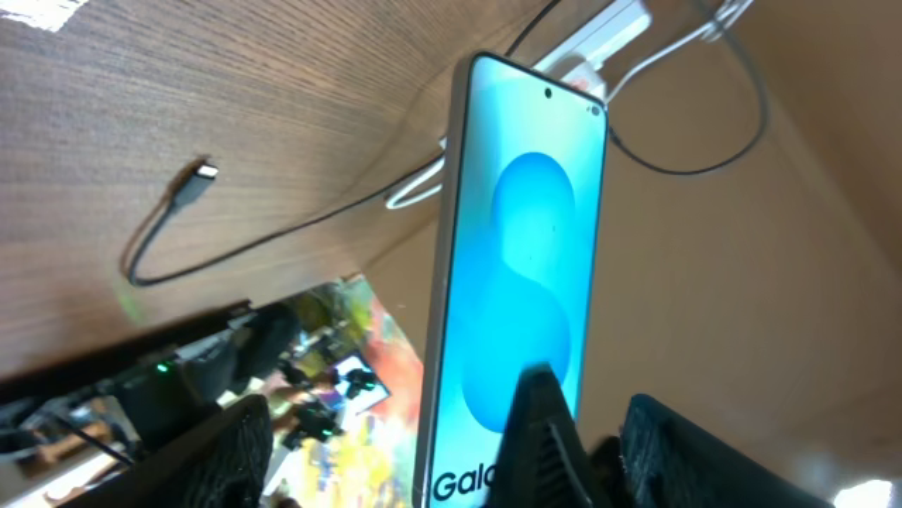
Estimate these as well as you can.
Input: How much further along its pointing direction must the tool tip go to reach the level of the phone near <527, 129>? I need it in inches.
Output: about 2.8 inches
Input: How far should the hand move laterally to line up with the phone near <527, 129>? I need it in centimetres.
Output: right by 2.4 centimetres
